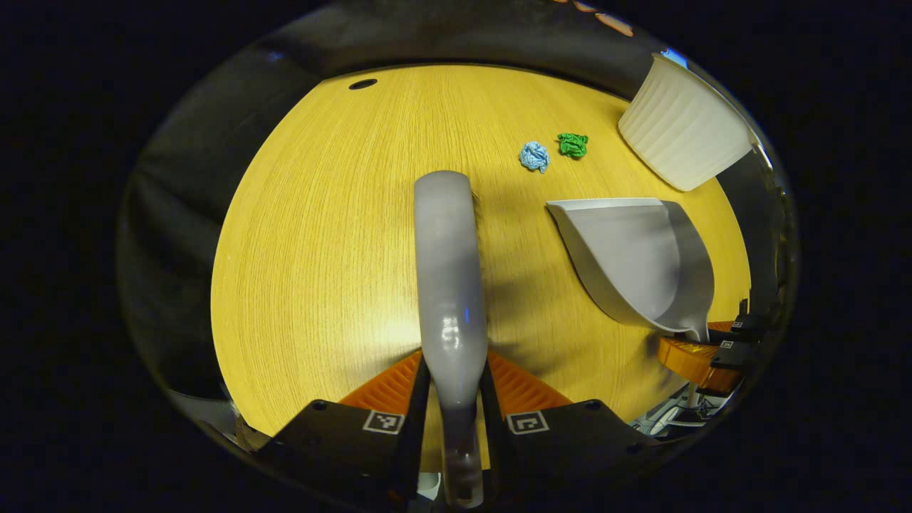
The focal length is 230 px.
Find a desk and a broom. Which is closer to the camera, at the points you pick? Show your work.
Desk: pixel (320, 235), depth ≈ 17.3 cm
Broom: pixel (449, 263), depth ≈ 12.0 cm
Depths: 12.0 < 17.3
Answer: broom
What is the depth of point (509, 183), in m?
0.197
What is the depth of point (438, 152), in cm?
20.3
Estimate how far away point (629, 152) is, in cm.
23.7
